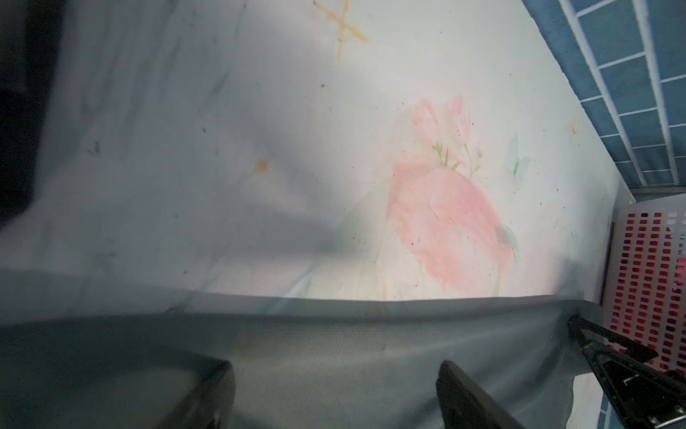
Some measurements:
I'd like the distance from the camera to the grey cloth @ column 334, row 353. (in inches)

5 inches

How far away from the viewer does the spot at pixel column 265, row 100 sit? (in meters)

0.10 meters

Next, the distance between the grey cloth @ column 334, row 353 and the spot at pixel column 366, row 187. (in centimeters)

9 centimeters

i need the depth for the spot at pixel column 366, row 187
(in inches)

5 inches

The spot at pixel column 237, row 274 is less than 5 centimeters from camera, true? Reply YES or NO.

NO

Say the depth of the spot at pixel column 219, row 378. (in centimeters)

8 centimeters

